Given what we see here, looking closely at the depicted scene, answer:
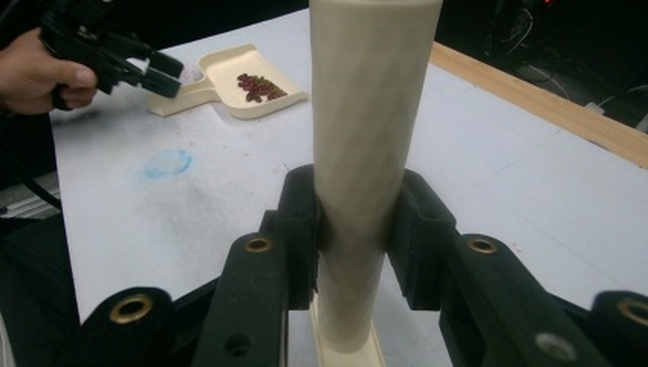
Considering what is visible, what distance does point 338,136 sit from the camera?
0.241ft

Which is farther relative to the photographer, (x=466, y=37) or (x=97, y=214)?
(x=466, y=37)

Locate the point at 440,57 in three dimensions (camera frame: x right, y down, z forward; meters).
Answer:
(0.192, -0.206, 0.542)

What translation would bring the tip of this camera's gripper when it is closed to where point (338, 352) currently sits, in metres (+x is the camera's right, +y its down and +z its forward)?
(-0.002, 0.071, 0.040)

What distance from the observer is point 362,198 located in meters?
0.082

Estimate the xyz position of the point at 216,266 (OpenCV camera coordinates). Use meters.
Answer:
(-0.088, 0.069, 0.273)

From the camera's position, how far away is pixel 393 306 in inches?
9.10

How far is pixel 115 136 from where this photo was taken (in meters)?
0.399

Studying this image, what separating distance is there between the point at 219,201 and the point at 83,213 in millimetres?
130

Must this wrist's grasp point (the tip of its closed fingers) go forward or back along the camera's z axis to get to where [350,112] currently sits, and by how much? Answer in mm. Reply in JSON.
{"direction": "back", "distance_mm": 43}

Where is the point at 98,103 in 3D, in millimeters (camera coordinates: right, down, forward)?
(-307, -109, 450)

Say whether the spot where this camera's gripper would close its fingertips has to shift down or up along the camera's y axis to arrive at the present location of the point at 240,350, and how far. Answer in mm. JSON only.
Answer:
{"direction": "down", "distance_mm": 18}

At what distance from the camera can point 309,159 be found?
1.179 ft

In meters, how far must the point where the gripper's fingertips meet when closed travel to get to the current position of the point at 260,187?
0.232

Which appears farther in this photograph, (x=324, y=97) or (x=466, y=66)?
(x=466, y=66)

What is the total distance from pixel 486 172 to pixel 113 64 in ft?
1.327

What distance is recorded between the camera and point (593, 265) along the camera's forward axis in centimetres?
26.1

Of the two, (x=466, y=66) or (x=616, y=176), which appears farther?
(x=466, y=66)

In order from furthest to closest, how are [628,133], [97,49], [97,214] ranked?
1. [628,133]
2. [97,49]
3. [97,214]

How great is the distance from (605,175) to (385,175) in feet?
1.187

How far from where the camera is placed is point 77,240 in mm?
294

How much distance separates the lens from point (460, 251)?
69 mm

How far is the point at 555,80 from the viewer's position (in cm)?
169.3

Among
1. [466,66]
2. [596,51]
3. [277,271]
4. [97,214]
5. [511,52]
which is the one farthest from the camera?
[511,52]

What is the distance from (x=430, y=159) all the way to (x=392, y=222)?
0.279 m

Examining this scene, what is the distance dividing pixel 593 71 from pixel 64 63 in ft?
6.358

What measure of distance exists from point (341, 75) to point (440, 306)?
0.194 feet
